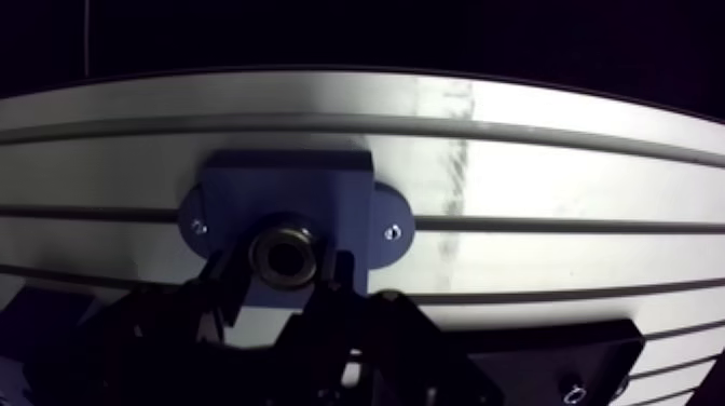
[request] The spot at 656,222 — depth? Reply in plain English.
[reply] The camera's distance to the spot at 656,222 comes out to 0.215m.
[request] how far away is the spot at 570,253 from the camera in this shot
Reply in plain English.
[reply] From the viewpoint of this photo, the spot at 570,253 is 0.218m away.
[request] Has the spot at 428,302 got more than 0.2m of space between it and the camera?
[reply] Yes.
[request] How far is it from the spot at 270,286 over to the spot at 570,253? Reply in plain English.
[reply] The segment joining the spot at 270,286 and the spot at 570,253 has a length of 0.168m.
